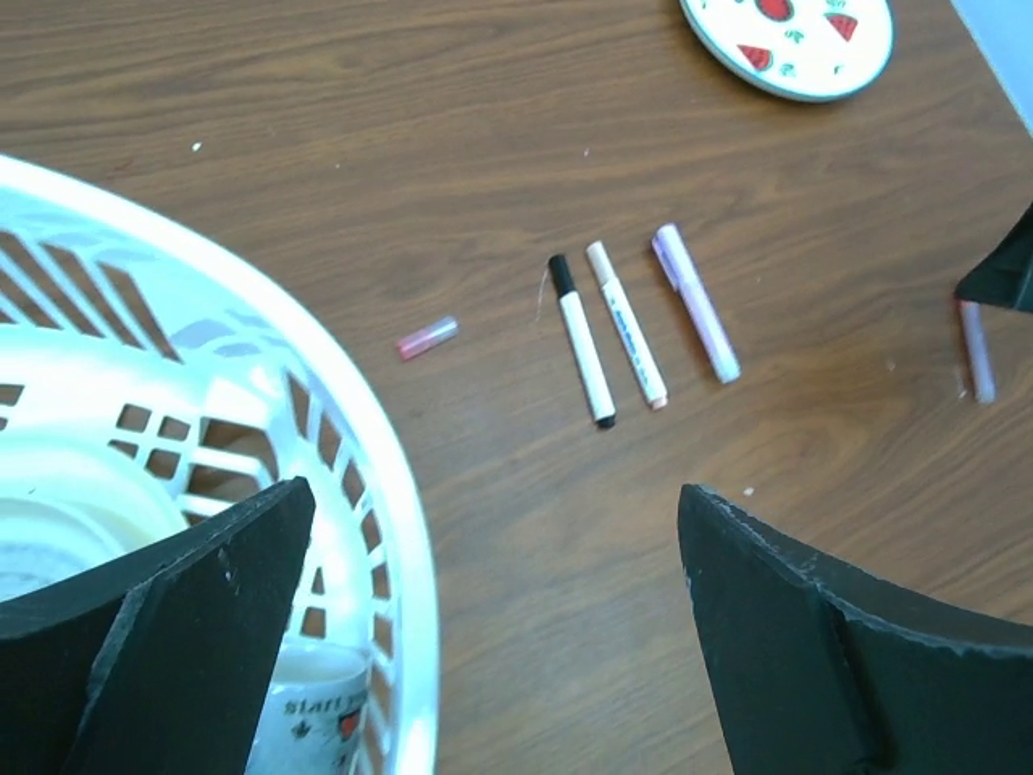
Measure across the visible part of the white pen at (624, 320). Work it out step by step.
Physical size ~ 12.2 cm
Edges: (592, 245), (661, 406)
Size in the image = sqrt((661 - 592)**2 + (406 - 245)**2) = 175 px
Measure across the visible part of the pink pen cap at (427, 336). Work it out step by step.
Physical size ~ 3.9 cm
Edges: (399, 351), (456, 323)
Size in the image = sqrt((456 - 399)**2 + (351 - 323)**2) = 64 px
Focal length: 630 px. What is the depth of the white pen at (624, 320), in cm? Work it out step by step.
Distance = focal length * physical size / size in the image = 630 * 12.2 / 175 = 43.9 cm
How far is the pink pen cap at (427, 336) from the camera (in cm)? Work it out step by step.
Distance = focal length * physical size / size in the image = 630 * 3.9 / 64 = 38.4 cm
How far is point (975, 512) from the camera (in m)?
0.456
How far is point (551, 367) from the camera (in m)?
0.413
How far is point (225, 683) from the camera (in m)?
0.105
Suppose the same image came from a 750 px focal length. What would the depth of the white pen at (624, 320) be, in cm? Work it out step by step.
Distance = focal length * physical size / size in the image = 750 * 12.2 / 175 = 52.3 cm
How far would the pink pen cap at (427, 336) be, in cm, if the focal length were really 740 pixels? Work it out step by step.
Distance = focal length * physical size / size in the image = 740 * 3.9 / 64 = 45.1 cm
